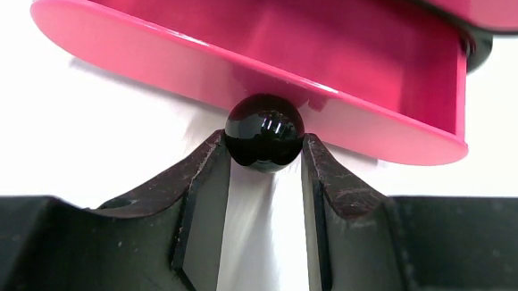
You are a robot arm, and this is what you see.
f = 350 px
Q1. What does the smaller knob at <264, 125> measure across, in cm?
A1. 2.9

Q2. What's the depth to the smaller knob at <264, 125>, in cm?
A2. 12.4

